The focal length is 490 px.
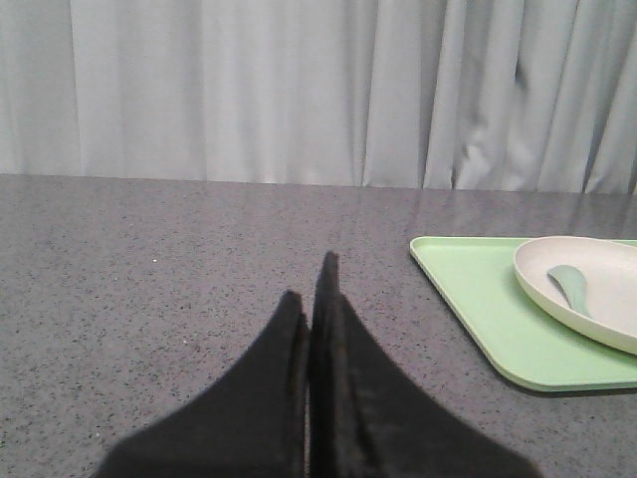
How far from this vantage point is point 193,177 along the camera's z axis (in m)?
0.80

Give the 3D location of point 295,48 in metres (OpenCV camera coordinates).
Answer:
(-0.037, -0.257, 0.747)

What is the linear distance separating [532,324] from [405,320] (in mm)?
124

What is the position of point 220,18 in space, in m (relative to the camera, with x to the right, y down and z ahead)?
(-0.144, -0.288, 0.714)

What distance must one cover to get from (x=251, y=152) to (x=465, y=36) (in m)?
0.39

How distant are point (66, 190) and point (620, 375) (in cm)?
70.3

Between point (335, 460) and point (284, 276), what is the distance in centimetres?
45.6

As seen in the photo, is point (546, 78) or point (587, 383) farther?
point (546, 78)

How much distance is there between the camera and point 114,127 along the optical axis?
74.4 centimetres

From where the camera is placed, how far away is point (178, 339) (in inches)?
16.03

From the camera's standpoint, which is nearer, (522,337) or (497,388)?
(497,388)

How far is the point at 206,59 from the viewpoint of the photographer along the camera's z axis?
0.73 metres

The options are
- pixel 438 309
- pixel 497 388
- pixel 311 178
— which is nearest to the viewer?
pixel 497 388

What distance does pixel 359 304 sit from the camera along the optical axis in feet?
1.58

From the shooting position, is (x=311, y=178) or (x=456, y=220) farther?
(x=311, y=178)

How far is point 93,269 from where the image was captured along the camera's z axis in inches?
19.73

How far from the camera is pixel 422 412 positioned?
0.07 metres

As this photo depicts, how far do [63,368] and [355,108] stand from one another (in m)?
0.58

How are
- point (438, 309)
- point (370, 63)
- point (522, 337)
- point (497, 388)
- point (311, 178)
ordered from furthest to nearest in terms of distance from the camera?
point (311, 178) > point (370, 63) > point (438, 309) > point (522, 337) > point (497, 388)

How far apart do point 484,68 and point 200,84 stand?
460 mm

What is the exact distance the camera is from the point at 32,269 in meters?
0.49

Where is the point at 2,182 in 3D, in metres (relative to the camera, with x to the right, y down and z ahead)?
(-0.457, -0.049, 0.710)

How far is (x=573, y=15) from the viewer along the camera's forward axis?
31.36 inches
